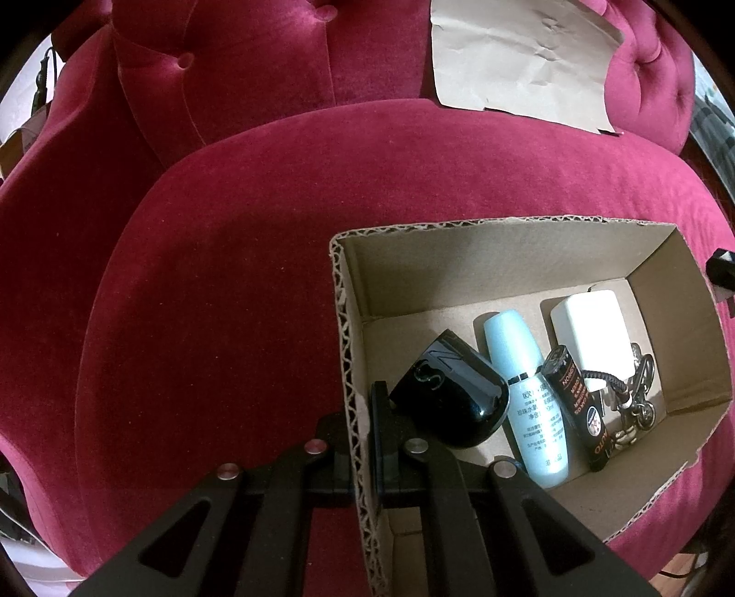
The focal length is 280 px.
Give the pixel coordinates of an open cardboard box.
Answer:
(506, 239)

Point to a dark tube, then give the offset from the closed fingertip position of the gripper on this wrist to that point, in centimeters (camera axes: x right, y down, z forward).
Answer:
(579, 409), offset (9.4, 0.6, -3.5)

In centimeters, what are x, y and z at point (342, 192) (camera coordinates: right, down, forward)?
(-1.9, -9.0, 19.0)

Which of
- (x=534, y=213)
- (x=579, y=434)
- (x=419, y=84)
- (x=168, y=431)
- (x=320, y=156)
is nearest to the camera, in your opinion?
(x=579, y=434)

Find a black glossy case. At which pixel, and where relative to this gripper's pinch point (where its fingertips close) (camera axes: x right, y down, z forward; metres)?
(448, 400), offset (0.029, -0.006, -0.036)

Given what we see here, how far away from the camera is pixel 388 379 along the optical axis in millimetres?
134

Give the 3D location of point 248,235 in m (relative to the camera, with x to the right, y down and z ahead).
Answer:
(-0.084, -0.058, 0.182)

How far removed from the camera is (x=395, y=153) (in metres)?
0.204

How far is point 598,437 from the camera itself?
0.093m

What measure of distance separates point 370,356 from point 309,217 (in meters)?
0.105

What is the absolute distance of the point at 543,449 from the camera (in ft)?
0.325

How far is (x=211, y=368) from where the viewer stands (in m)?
0.144

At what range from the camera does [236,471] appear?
0.216 feet

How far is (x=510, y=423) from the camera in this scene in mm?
114

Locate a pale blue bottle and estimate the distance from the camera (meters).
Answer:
[528, 391], 0.107 meters

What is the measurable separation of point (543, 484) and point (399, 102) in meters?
0.355

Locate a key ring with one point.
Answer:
(639, 404)

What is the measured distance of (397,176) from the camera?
0.631ft

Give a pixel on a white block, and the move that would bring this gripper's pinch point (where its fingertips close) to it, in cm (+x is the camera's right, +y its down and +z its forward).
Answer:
(593, 326), offset (11.3, -3.0, -2.1)

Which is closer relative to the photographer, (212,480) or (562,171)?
(212,480)

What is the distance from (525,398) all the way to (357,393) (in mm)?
79

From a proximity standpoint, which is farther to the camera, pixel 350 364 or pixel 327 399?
pixel 327 399

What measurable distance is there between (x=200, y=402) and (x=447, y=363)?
13.3 cm
